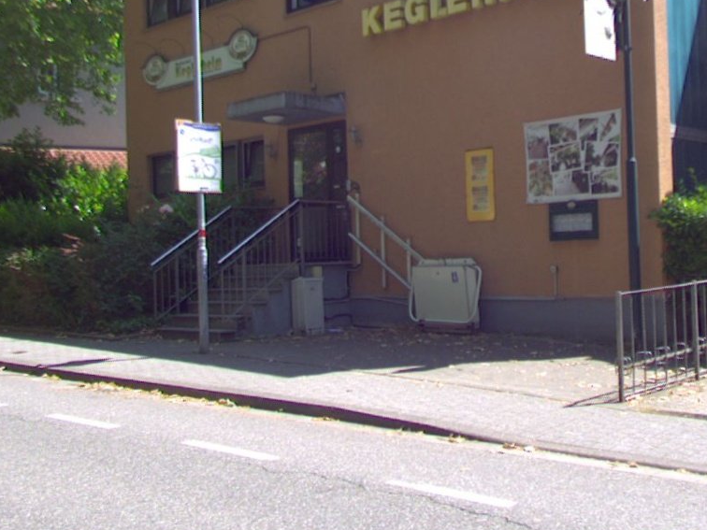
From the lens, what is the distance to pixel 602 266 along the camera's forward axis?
1171cm

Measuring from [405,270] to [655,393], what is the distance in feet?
18.7

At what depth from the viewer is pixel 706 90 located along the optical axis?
13.7 m

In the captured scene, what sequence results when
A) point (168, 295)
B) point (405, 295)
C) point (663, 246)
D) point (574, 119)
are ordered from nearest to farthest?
point (663, 246) < point (574, 119) < point (405, 295) < point (168, 295)

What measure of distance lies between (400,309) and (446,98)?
3.18m

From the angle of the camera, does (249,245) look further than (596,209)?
Yes

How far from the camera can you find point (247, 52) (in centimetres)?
1671

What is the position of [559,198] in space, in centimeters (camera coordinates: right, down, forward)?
(274, -85, 1216)

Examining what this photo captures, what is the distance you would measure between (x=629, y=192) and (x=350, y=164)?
5.09 meters

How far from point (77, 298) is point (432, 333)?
5.53 m

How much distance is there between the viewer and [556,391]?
9.35 metres

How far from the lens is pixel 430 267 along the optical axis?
1382cm

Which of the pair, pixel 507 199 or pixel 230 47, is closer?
pixel 507 199

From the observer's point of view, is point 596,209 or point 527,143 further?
point 527,143

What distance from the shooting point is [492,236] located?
12980mm

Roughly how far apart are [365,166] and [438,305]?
109 inches

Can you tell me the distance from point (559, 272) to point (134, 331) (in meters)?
6.51

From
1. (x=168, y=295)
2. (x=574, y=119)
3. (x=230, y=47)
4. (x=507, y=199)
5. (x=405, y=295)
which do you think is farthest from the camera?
(x=230, y=47)

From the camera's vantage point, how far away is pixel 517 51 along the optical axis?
1257 cm

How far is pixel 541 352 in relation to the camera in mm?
12007

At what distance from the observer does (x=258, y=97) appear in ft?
54.6

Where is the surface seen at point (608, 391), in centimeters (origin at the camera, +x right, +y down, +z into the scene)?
(256, 123, 923)

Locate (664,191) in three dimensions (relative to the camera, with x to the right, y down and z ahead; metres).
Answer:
(3.81, -0.88, 11.11)
